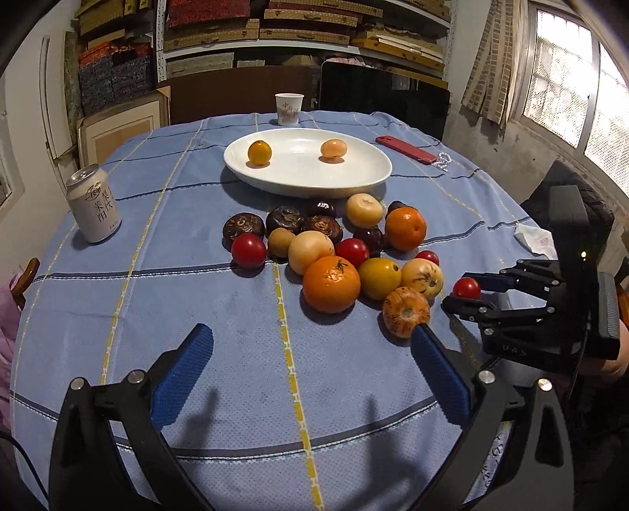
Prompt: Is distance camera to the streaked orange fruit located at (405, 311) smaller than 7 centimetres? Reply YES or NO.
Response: NO

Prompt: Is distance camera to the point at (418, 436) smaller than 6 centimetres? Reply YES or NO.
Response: NO

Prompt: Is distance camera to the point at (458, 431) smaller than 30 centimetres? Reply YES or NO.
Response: YES

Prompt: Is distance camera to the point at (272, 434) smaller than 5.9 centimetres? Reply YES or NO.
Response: NO

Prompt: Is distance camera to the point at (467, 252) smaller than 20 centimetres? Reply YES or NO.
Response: NO

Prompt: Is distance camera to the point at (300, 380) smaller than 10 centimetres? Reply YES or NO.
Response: NO

